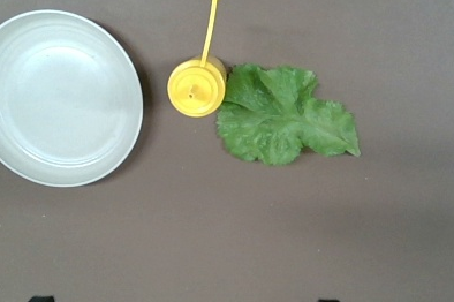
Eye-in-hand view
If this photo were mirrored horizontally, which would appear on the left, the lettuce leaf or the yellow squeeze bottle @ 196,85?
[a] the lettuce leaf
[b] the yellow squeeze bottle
a
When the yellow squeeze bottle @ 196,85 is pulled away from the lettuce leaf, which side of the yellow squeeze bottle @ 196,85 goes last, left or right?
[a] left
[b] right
b
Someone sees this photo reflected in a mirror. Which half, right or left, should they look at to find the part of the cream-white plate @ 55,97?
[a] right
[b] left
a
